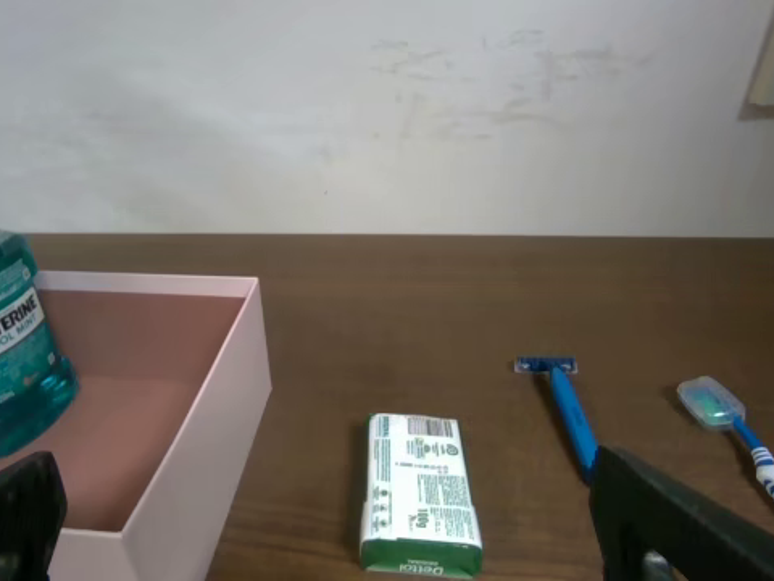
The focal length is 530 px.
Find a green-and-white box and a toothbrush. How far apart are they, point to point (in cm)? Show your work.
Green-and-white box: at (420, 523), depth: about 24.7 cm
Toothbrush: at (713, 405), depth: about 32.8 cm
Offset in the image plane: about 20.6 cm
Depth offset = 32.8 - 24.7 = 8.1 cm
Total distance = sqrt(offset in the image plane^2 + depth offset^2) = sqrt(20.6^2 + 8.1^2) = 22.1 cm
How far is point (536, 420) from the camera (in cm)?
34.4
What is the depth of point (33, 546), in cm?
8.6
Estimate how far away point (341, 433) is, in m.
0.34
